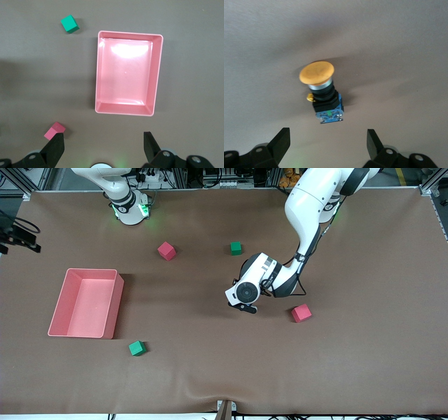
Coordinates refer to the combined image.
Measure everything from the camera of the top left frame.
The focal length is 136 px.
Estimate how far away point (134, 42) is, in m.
0.59
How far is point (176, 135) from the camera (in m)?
0.68
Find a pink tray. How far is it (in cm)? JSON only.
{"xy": [157, 73], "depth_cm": 52.4}
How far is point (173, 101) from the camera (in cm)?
64.2
